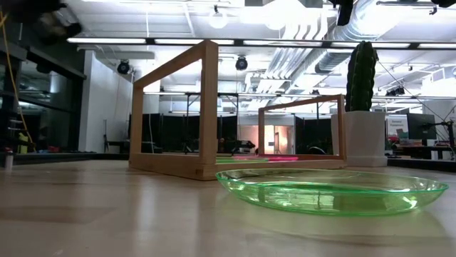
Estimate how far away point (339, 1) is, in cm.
42.1
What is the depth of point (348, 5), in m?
0.430
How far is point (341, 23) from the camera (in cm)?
43.4
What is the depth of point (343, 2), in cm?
42.6
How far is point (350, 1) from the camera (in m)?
0.420
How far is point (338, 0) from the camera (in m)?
0.421
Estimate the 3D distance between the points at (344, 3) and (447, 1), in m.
0.152
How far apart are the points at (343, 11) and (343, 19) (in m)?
0.016
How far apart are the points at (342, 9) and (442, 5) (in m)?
0.156
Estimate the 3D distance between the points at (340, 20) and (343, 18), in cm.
0.6
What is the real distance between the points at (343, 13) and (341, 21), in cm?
1.3
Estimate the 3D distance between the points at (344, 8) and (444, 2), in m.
0.151
